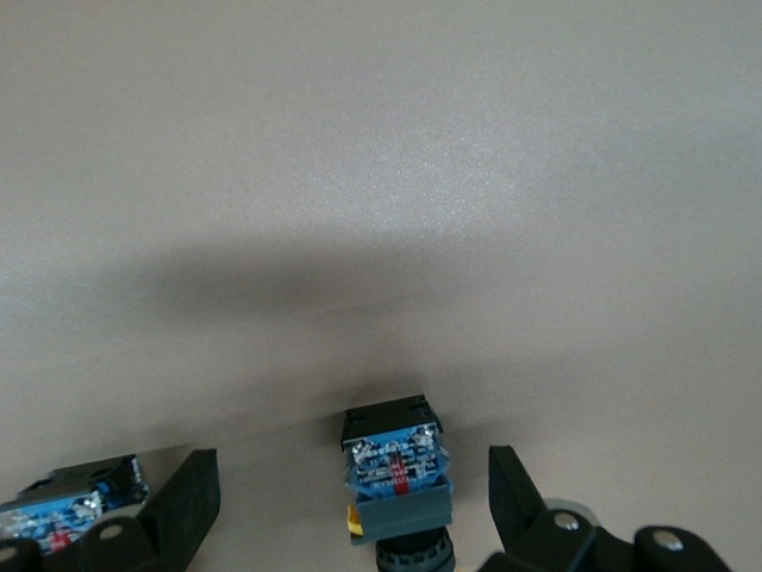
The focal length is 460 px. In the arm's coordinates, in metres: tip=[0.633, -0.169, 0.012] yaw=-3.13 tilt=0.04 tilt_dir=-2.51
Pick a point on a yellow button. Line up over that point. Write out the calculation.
Yellow button: pixel (397, 471)
Spot straight below the gripper: (353, 455)
Error right in the picture ≈ 0.015 m
Error up in the picture ≈ -0.004 m
Picture right, in the arm's axes = (cos(yaw), sin(yaw)) = (cos(-3.13), sin(-3.13)) = (-1.000, -0.012)
Picture up, in the arm's axes = (-sin(yaw), cos(yaw)) = (0.012, -1.000)
Move = error right × picture right + error up × picture up = 0.015 × (-1.000, -0.012) + (-0.004) × (0.012, -1.000) = (-0.015, 0.004) m
New position = tip + move = (0.633, -0.169) + (-0.015, 0.004) = (0.618, -0.165) m
Distance to move = √((-0.015)² + 0.004²) = 0.016 m
Lined up before the move (within 0.02 m)? 0.016 < 0.02, so yes
